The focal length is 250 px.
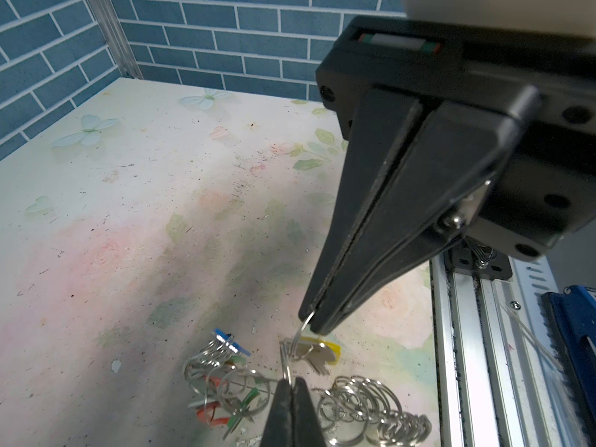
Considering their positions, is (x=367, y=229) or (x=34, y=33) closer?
(x=367, y=229)

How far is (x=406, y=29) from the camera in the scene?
0.085 meters

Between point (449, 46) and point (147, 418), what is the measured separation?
0.302 m

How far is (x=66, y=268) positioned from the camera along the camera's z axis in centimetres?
29.9

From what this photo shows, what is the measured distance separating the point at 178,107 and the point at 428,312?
58.1 centimetres

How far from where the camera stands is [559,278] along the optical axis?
1.012ft

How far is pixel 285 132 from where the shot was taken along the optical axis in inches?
19.32

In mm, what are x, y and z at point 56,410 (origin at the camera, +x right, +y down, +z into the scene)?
(-220, 159, 207)

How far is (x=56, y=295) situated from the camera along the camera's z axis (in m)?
0.277

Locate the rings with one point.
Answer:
(367, 406)

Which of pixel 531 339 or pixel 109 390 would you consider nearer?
pixel 109 390

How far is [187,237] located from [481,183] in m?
0.331

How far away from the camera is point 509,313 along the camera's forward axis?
27.5cm

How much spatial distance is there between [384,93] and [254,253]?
26.3cm

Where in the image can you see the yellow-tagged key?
(322,350)

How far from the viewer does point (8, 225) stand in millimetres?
342

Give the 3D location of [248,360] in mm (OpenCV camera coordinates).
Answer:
(-49, 128, 237)

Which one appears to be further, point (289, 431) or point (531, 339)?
point (531, 339)

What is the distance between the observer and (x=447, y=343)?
0.256 metres
